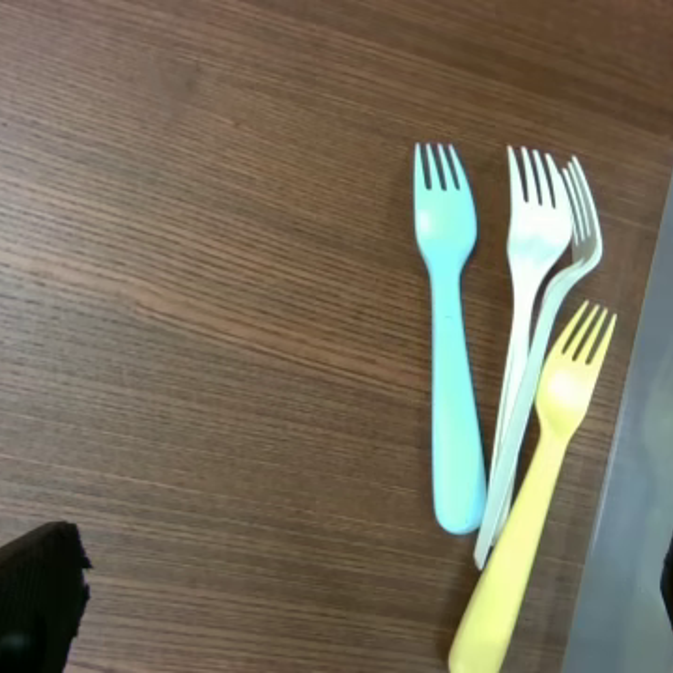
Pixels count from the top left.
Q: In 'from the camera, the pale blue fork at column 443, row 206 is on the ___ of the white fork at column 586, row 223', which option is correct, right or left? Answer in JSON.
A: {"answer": "left"}
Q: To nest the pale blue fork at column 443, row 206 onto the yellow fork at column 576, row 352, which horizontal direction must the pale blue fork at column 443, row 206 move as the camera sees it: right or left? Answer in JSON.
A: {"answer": "right"}
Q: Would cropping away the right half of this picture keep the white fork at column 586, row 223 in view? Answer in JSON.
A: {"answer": "no"}
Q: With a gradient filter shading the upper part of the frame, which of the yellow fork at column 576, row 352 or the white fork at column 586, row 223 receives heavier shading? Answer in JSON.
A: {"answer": "the white fork"}
